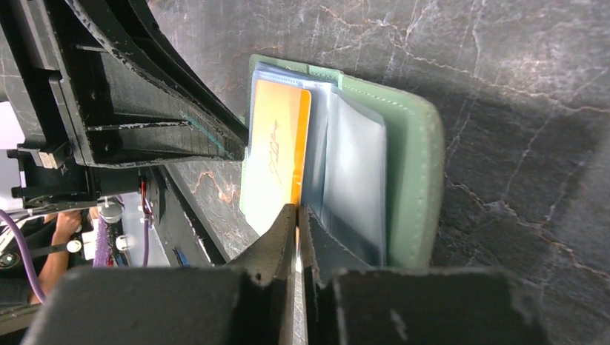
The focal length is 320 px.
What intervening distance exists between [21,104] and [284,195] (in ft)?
0.42

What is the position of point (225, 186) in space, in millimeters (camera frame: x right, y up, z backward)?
(-63, -11, -254)

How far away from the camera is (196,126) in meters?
0.17

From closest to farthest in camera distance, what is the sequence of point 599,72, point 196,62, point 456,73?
point 599,72
point 456,73
point 196,62

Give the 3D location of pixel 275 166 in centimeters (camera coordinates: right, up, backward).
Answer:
(-1.5, 0.3, -16.6)

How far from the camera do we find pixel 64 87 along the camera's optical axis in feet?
0.48

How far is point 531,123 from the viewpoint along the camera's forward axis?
83 mm

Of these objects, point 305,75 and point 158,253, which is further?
point 158,253

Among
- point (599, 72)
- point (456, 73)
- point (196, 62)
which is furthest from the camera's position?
point (196, 62)

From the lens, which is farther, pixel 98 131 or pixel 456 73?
pixel 98 131

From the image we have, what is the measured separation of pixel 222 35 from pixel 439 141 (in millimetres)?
184

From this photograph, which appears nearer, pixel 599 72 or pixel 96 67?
pixel 599 72

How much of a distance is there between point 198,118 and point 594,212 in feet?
0.54

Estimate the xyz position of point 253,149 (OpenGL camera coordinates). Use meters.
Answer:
(-0.030, 0.014, -0.186)

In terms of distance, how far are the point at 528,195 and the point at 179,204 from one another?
345mm

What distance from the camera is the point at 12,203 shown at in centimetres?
35.9

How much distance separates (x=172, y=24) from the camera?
0.31 metres

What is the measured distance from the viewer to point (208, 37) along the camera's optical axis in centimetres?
24.4

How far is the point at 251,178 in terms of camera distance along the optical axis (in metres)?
0.19

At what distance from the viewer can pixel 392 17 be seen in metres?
0.11

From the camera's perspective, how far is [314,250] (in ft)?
0.29

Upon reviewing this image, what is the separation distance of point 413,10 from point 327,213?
0.08 metres

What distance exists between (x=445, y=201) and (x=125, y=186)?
0.46 m
